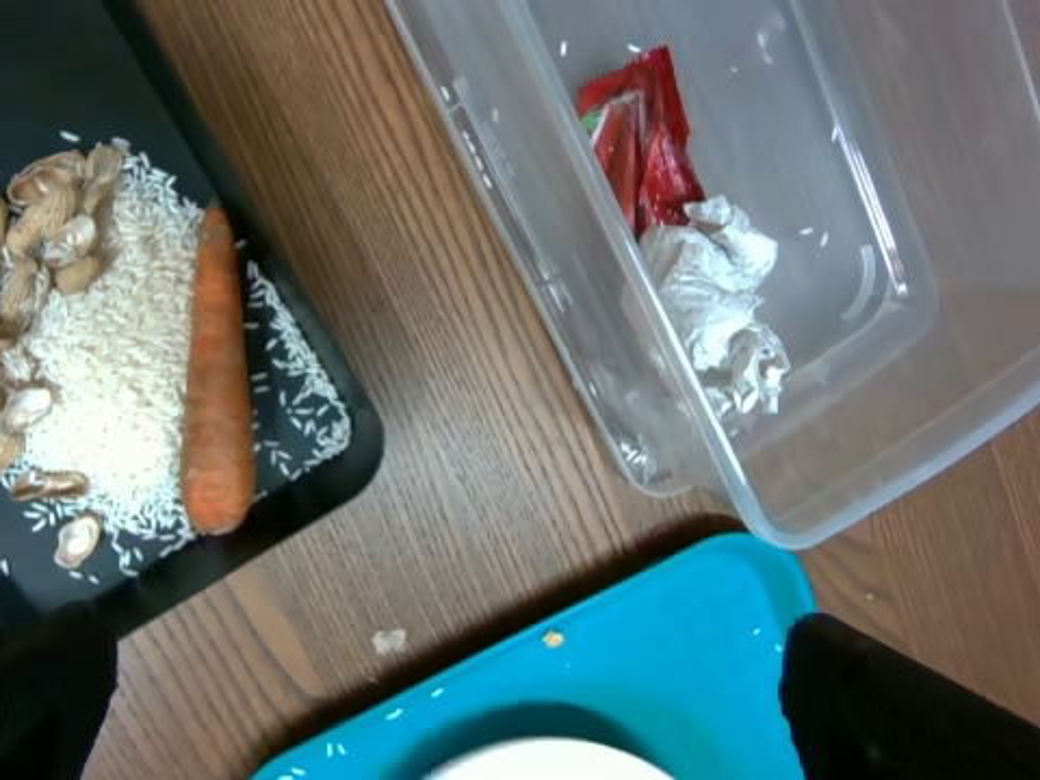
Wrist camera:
Q1. With a barrier placed midway between the red wrapper located at (642, 139) and the carrot located at (213, 369), which side of it in the image, left or right, would the arm reach to grab the red wrapper located at (642, 139)?
A1. right

Q2. To centre the napkin located at (720, 306) in the shot, which way should the camera pan, right or left?
A2. right

Q3. In image pixels, stepping by dx = x of the red wrapper located at (642, 139) minus x of the carrot located at (213, 369) moves you which way, left or right?
A3. right

